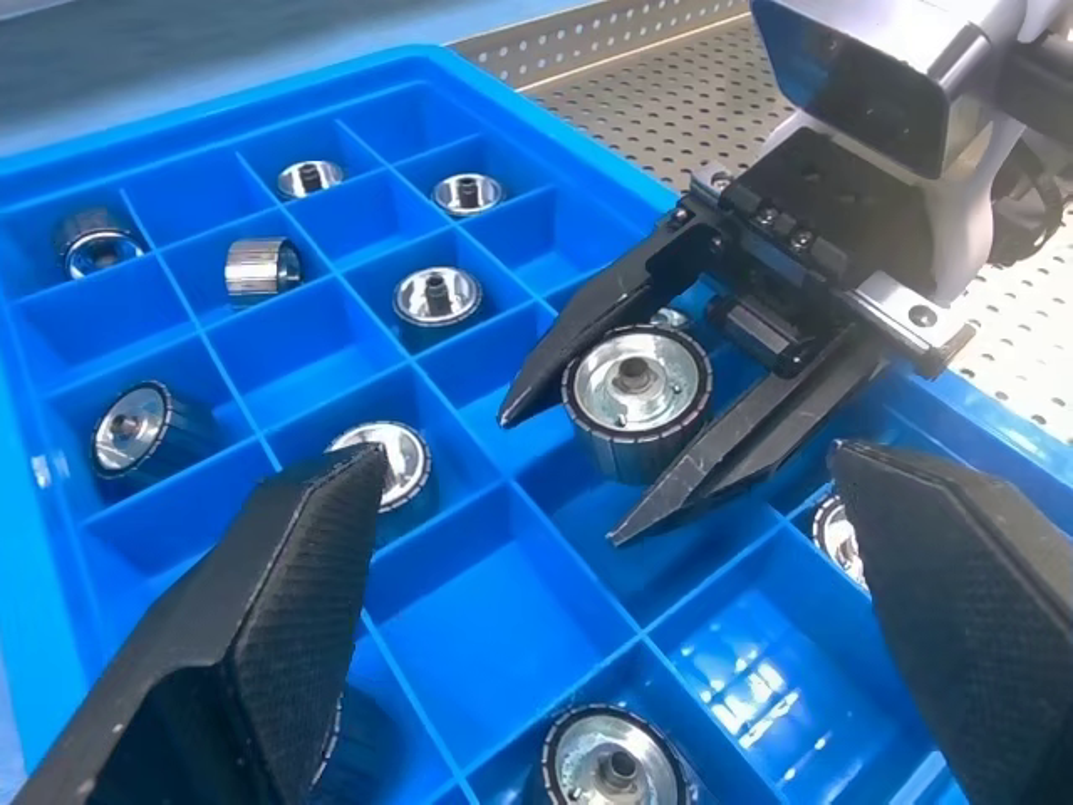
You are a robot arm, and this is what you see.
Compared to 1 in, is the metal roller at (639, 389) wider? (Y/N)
Y

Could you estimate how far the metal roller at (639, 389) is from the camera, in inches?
6.3 in

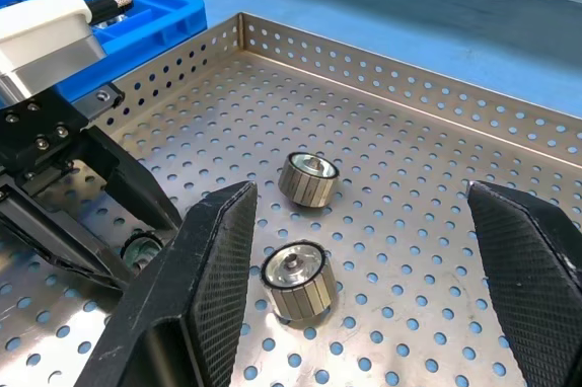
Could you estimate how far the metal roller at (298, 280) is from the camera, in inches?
7.6 in

